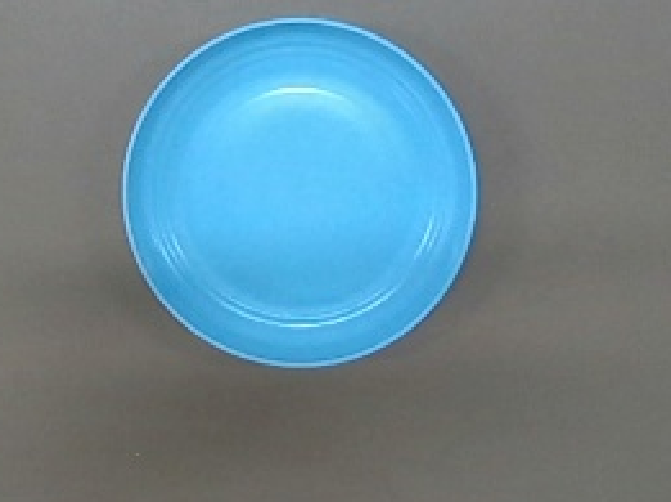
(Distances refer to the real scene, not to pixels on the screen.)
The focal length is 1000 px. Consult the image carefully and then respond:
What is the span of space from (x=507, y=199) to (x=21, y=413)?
1.037 ft

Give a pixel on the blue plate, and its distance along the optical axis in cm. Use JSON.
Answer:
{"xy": [302, 194], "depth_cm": 57.1}

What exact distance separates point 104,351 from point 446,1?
285mm

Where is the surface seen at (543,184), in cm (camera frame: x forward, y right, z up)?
(58.2, 11.8, 3.9)

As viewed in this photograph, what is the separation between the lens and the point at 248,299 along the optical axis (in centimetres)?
58.2

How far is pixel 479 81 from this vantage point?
1.864ft

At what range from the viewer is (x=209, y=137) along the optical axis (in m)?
0.56

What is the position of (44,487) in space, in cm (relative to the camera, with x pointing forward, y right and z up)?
(60.9, -17.9, -14.4)

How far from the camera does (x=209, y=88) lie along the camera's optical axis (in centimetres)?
55.3

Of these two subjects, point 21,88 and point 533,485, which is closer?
point 21,88

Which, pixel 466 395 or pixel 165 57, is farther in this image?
pixel 466 395

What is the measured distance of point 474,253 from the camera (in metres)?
0.59

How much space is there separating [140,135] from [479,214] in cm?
20.0

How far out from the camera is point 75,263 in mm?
581

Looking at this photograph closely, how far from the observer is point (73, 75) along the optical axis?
1.829 feet

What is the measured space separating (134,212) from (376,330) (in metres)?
0.15

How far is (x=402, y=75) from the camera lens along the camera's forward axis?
54.9cm
